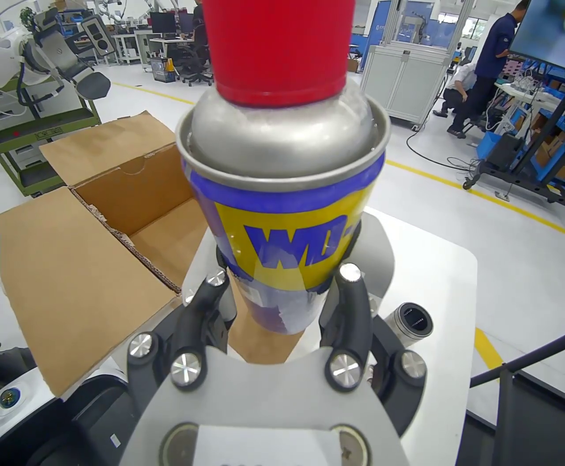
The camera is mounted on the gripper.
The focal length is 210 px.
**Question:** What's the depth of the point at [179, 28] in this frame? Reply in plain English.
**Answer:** Its depth is about 3.83 m.

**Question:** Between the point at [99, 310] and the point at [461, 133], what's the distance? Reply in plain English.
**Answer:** approx 4.21 m

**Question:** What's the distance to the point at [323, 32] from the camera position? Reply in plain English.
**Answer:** Maybe 0.04 m.

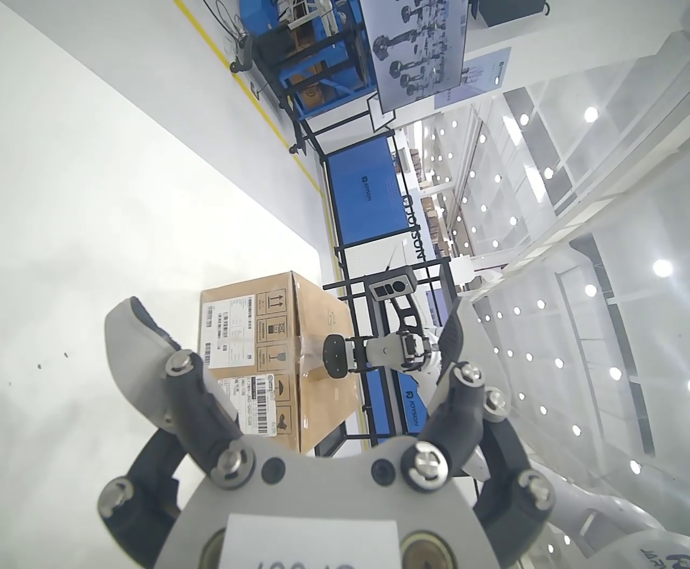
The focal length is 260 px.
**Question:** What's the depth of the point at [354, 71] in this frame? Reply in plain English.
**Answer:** Its depth is about 2.55 m.

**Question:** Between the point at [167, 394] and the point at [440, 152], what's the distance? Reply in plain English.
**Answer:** approx 5.80 m

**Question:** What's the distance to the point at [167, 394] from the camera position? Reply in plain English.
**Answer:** Maybe 0.07 m.

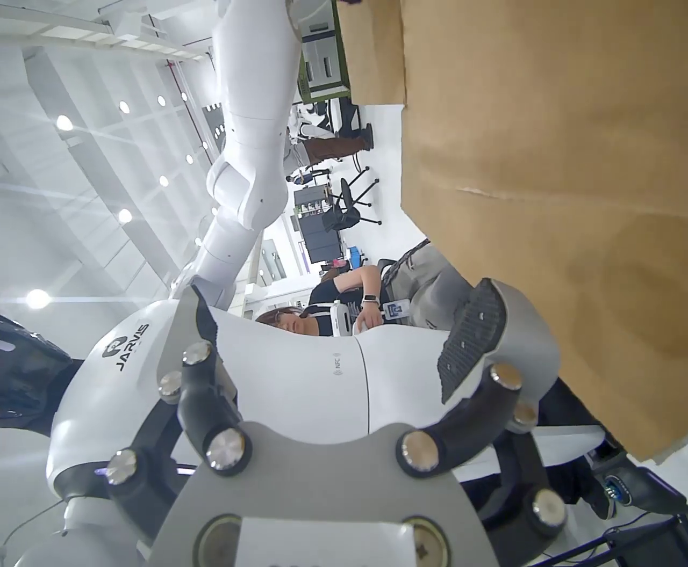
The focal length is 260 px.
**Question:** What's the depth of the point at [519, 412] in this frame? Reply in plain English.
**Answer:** Its depth is about 0.07 m.

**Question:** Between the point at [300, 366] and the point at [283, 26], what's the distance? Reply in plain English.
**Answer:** approx 0.38 m

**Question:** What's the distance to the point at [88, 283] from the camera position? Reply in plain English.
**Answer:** Maybe 3.42 m.

